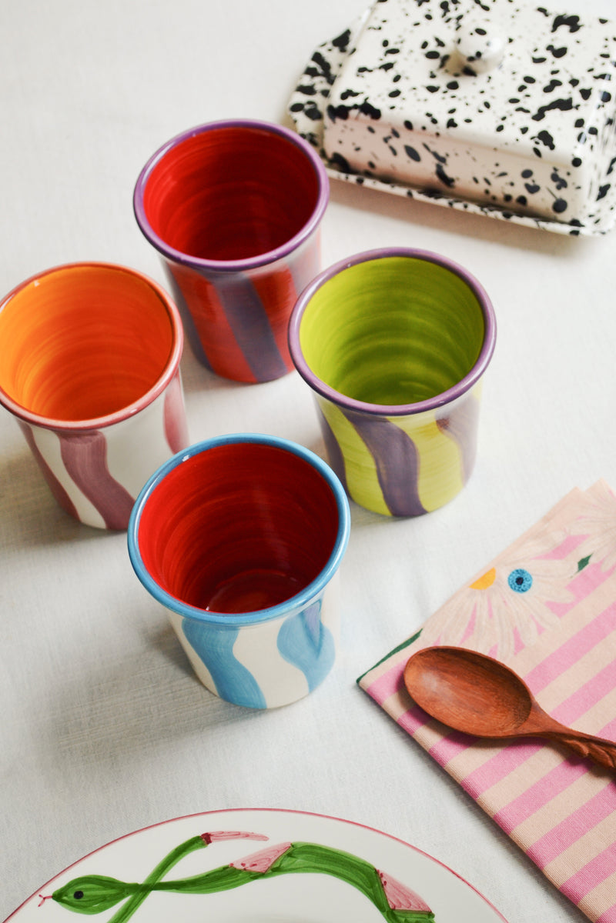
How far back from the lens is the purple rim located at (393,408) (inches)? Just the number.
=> 20.3
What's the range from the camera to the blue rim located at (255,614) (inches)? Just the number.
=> 18.6
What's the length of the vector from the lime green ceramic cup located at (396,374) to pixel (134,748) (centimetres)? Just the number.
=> 20.6
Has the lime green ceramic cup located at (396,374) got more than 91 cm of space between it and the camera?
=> no
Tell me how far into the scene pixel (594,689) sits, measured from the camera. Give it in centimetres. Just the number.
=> 53.0
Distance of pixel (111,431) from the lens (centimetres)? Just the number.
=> 53.6
